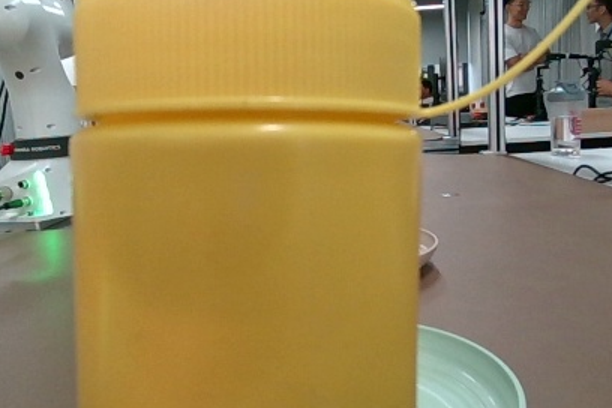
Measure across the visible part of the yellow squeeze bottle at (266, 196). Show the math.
True size ≈ 5.2 cm
Edge pixels: (75, 196), (417, 196)
Size in pixels = 417 - 75 = 342 px
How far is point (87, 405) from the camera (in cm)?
9.0
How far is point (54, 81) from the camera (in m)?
0.992
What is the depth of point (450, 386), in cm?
33.2
